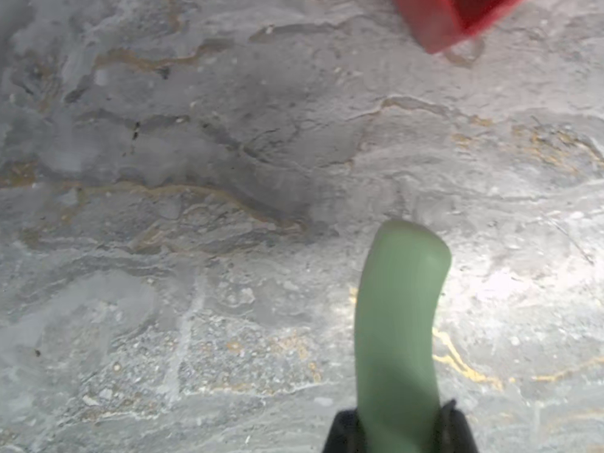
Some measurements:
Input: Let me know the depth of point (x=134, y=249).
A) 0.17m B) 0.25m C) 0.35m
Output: A) 0.17m
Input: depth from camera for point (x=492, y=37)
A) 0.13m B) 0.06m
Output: A) 0.13m
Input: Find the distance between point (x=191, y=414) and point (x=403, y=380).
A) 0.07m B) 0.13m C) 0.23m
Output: B) 0.13m
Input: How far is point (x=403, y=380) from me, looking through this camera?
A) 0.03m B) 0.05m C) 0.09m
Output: C) 0.09m
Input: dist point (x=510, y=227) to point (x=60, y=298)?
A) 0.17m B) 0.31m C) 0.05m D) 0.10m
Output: A) 0.17m
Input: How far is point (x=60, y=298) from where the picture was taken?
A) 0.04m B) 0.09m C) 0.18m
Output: C) 0.18m
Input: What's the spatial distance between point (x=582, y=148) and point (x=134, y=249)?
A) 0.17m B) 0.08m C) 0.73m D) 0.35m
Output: A) 0.17m
